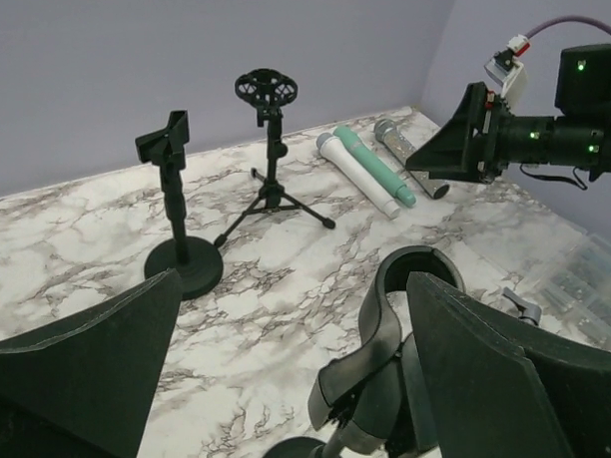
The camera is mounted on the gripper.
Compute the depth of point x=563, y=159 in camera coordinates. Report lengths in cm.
42.7cm
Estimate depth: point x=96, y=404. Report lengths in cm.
9.0cm
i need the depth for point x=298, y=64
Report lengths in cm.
76.7cm
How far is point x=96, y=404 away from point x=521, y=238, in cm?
76.8cm
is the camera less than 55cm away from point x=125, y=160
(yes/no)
no
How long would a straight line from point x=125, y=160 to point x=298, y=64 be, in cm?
37.3cm
